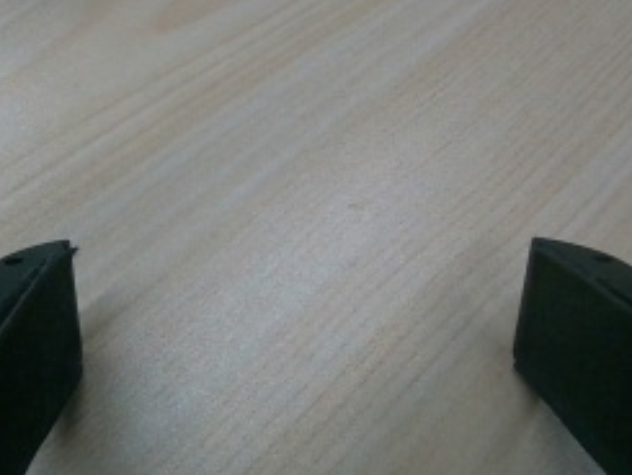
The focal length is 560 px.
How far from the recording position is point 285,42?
142 mm

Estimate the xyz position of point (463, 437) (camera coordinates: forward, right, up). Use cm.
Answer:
(10.4, 2.6, -3.6)

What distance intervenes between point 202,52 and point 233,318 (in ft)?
0.230

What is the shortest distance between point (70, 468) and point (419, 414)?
0.205 ft

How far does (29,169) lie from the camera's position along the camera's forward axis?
116 mm

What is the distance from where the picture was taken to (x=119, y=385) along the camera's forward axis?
100 millimetres

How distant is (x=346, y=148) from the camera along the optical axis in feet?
0.428

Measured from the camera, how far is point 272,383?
0.104 m

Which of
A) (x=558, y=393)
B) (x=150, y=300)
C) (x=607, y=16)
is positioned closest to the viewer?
(x=558, y=393)

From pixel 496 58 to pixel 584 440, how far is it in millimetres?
100

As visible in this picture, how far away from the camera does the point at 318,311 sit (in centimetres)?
11.2

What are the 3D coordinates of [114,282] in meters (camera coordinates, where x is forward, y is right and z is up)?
(0.108, -0.040, -0.009)

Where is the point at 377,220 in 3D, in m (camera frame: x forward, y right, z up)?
(0.123, 0.013, 0.004)

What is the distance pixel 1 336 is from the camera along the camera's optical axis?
64mm

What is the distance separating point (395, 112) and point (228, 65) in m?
0.043

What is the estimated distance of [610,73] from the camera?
15.1 cm

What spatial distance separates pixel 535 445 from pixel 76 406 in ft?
0.273

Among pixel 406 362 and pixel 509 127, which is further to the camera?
pixel 509 127

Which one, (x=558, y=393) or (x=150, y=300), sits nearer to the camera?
(x=558, y=393)

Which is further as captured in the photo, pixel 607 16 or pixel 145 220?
pixel 607 16

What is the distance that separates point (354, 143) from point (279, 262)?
1.39 inches

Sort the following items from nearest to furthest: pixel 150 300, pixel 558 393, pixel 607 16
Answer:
pixel 558 393
pixel 150 300
pixel 607 16

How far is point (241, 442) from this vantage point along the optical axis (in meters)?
0.098
